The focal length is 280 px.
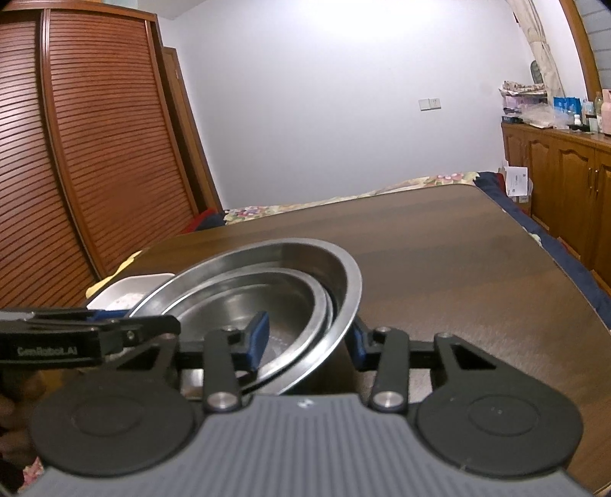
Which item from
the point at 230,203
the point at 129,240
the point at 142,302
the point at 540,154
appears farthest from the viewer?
the point at 230,203

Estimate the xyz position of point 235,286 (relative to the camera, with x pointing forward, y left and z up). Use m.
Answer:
(0.204, 0.053, -0.026)

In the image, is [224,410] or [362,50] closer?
[224,410]

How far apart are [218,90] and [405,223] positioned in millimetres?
2382

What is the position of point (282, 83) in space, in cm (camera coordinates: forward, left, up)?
(195.7, 19.7, 133.3)

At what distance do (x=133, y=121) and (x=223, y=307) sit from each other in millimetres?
1296

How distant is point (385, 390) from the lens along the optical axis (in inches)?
2.38

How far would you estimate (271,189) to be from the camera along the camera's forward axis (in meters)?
2.400

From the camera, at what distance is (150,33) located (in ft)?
3.371

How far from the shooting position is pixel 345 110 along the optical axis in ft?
6.439

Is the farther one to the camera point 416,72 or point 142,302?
point 416,72

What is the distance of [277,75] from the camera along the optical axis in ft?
6.341

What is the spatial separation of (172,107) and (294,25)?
126.2 centimetres

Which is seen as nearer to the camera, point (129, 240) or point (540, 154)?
point (129, 240)

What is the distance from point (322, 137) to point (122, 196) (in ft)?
5.169

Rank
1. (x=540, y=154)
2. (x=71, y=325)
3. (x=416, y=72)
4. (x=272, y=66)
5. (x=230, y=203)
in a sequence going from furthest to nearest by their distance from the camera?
(x=230, y=203), (x=272, y=66), (x=416, y=72), (x=540, y=154), (x=71, y=325)

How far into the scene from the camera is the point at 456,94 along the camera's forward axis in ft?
5.522

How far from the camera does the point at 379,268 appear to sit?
0.860 ft

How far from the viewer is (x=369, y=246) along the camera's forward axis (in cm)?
31.0

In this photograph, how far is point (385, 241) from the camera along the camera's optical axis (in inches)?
12.28

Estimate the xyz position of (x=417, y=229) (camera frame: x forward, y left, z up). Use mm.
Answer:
(314, -129, 26)

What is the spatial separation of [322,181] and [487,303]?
7.167ft

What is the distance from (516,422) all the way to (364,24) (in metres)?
2.381
